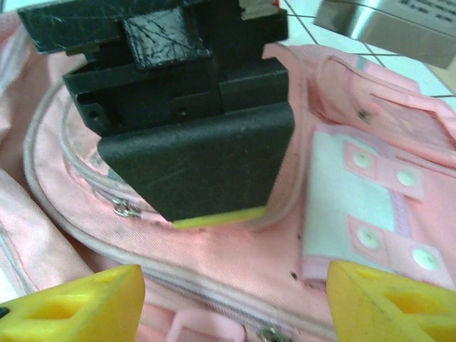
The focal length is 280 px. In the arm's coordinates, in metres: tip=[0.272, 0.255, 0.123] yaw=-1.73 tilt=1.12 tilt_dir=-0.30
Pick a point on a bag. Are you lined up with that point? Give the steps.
Bag: pixel (255, 271)
Where the gripper would land, going straight down: (201, 311)
Gap right in the picture ≈ 0.024 m
Gap up in the picture ≈ 0.017 m
Picture right, in the arm's axes = (cos(yaw), sin(yaw)) = (cos(-1.73), sin(-1.73)) = (-0.159, -0.987)
Picture up, in the arm's axes = (-sin(yaw), cos(yaw)) = (0.987, -0.159)
Move = gap right × picture right + gap up × picture up = 0.024 × (-0.159, -0.987) + 0.017 × (0.987, -0.159) = (0.013, -0.026) m
New position = tip + move = (0.272, 0.255) + (0.013, -0.026) = (0.285, 0.229) m
Distance to move = √(0.013² + (-0.026)²) = 0.029 m
Lined up (within 0.02 m)? 0.029 ≥ 0.02, so no
